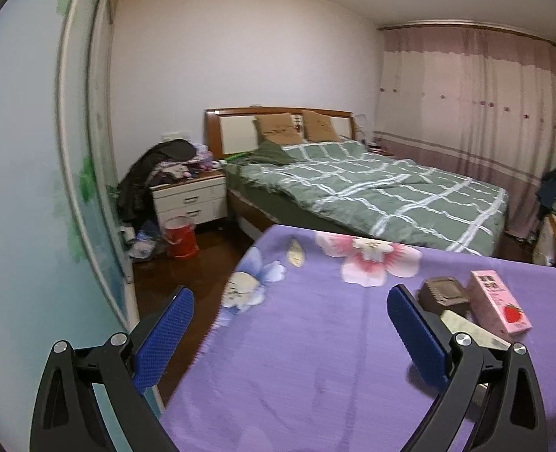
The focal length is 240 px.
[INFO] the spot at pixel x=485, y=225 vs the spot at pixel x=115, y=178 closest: the spot at pixel x=485, y=225
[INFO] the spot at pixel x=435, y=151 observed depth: 8 feet
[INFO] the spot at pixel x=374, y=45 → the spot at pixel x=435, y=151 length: 6 feet
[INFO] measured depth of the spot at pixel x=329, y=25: 7 feet
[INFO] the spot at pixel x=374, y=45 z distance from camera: 8 feet
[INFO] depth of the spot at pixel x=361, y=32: 8 feet
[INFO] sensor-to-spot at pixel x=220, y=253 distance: 6 feet
